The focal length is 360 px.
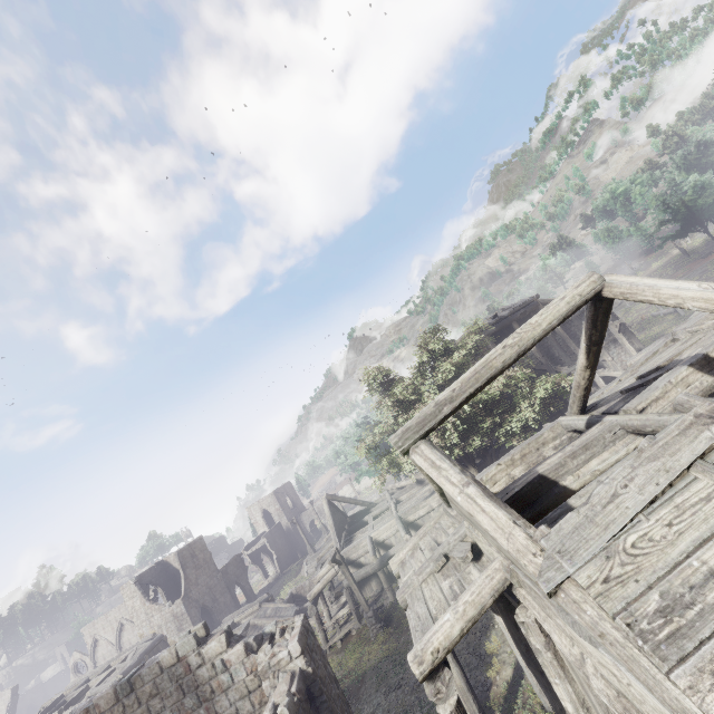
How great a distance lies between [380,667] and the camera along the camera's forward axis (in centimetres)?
1633

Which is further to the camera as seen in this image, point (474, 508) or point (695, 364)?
point (695, 364)

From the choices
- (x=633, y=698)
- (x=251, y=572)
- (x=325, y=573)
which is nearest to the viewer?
(x=633, y=698)

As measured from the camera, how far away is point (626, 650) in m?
3.05

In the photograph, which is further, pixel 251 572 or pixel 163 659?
pixel 251 572

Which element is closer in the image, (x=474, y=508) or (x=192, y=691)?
(x=474, y=508)

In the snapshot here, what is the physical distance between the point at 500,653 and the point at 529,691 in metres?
2.75

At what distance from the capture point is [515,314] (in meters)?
25.5

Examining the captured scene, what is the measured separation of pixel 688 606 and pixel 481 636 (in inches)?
568

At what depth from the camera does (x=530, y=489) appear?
8234 millimetres

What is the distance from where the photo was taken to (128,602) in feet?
117

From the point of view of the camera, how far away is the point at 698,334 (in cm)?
1058

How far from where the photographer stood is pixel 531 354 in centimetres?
2706

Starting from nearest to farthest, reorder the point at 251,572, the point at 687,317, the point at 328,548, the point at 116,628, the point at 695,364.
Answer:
1. the point at 695,364
2. the point at 328,548
3. the point at 687,317
4. the point at 116,628
5. the point at 251,572

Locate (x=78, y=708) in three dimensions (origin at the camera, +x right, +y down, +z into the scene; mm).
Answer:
(-7961, 10067, 10211)

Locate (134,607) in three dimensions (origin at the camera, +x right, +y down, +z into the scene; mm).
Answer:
(-22113, 24884, 35469)

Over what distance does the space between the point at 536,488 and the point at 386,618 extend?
15936 mm

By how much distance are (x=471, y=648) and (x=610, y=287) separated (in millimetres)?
14647

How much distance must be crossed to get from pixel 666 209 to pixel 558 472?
188 feet

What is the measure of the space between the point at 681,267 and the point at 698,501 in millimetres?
67260

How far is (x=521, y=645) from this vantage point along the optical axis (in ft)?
25.4

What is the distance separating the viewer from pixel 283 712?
826 centimetres

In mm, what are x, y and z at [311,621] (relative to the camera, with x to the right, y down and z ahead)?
(-3208, 18810, 25344)
